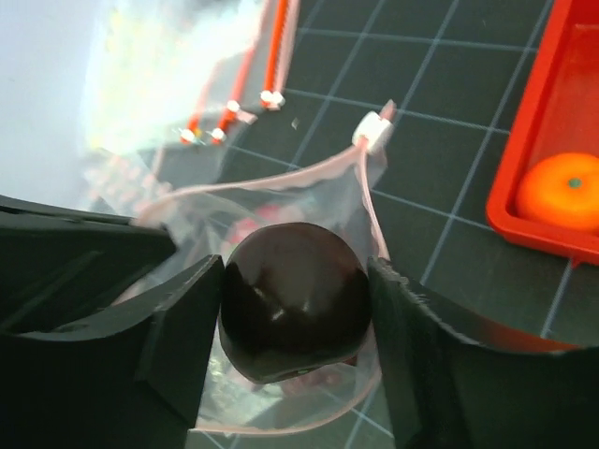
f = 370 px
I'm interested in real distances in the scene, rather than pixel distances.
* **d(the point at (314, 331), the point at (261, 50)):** 54.3 cm
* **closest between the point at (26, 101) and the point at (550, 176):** the point at (550, 176)
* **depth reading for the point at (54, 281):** 15.1 cm
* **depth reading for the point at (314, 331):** 12.6 cm
